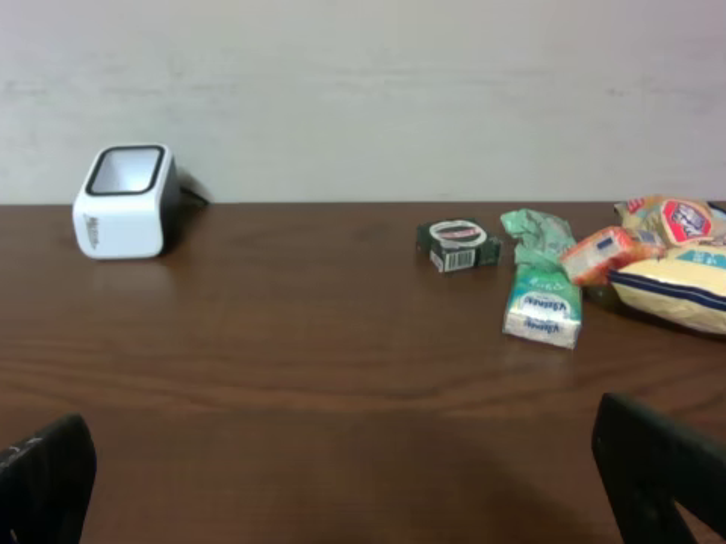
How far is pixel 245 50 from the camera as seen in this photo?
0.526 meters

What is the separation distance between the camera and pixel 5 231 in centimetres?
54.9

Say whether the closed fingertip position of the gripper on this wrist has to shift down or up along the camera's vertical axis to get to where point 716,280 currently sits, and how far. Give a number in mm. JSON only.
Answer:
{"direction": "up", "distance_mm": 29}

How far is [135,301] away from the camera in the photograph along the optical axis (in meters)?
0.431

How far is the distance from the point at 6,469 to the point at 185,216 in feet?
1.812

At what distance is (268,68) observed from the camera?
535 millimetres

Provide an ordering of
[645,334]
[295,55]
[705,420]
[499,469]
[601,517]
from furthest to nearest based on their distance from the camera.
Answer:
[295,55] > [645,334] > [705,420] > [499,469] > [601,517]

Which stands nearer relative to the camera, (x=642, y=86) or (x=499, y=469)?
(x=499, y=469)

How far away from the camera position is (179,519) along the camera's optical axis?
0.256m

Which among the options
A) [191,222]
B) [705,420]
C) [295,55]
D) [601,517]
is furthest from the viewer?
[191,222]

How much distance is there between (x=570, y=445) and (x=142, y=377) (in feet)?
0.952

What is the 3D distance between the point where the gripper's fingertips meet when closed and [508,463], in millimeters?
231

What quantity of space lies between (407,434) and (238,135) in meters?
0.415

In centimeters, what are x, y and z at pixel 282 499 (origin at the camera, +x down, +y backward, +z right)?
(12.5, -26.8, -4.5)

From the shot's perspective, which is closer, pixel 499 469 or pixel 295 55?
pixel 499 469

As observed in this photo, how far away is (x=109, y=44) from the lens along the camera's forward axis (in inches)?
20.56

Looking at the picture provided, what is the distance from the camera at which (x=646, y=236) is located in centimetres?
40.2

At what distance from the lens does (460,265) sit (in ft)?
1.554

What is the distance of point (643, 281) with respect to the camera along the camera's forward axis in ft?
1.209

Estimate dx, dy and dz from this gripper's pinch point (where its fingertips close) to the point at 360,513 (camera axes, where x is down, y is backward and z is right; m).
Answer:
(0.094, -0.168, 0.005)

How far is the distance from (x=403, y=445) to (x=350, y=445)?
32 millimetres

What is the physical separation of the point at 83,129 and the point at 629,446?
0.652 m

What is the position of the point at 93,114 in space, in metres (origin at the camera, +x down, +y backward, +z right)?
(-0.189, -0.562, -0.322)

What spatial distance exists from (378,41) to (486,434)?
0.411 meters

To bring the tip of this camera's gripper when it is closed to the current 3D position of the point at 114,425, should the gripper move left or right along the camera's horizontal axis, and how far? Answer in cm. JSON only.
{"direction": "left", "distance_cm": 15.5}

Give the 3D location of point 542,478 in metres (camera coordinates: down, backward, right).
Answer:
(0.117, -0.284, 0.101)
